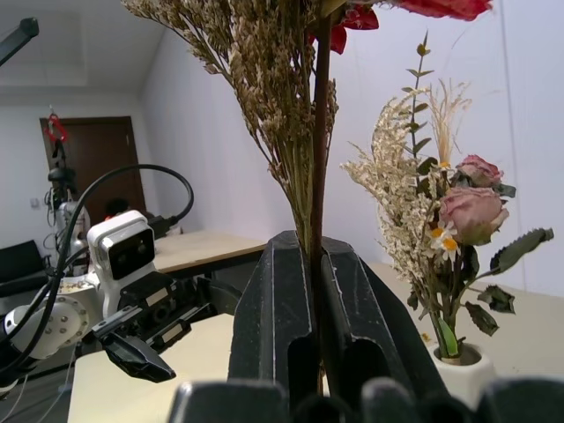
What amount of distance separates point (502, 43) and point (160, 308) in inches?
31.55

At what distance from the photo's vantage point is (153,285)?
30.1 centimetres

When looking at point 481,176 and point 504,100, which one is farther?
point 504,100

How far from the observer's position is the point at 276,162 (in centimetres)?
8.8

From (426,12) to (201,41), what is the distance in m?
0.059

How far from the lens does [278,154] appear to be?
8.6 cm

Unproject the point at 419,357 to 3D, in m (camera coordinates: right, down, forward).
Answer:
(0.025, 0.026, 0.061)

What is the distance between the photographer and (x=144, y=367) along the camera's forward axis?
0.233 meters

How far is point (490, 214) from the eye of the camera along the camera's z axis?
9.83 inches

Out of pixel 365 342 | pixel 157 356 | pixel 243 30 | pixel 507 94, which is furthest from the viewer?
pixel 507 94

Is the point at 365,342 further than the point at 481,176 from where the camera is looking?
No

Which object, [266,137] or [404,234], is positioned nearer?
[266,137]

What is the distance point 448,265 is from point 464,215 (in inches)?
1.79

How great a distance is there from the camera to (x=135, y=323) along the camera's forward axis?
10.88 inches

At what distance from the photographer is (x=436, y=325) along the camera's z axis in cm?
30.4

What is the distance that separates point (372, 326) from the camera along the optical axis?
0.205ft

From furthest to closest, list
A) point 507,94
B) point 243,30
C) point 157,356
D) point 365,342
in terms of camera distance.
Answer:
1. point 507,94
2. point 157,356
3. point 243,30
4. point 365,342

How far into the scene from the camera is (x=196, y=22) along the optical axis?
0.091 metres

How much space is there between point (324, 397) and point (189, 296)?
289 millimetres

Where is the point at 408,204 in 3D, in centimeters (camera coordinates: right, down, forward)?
(10.6, -0.6, 28.1)

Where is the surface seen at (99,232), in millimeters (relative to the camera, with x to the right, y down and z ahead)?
(-148, 17, 287)

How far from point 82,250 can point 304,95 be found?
1.049ft

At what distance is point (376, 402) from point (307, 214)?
4.5 cm
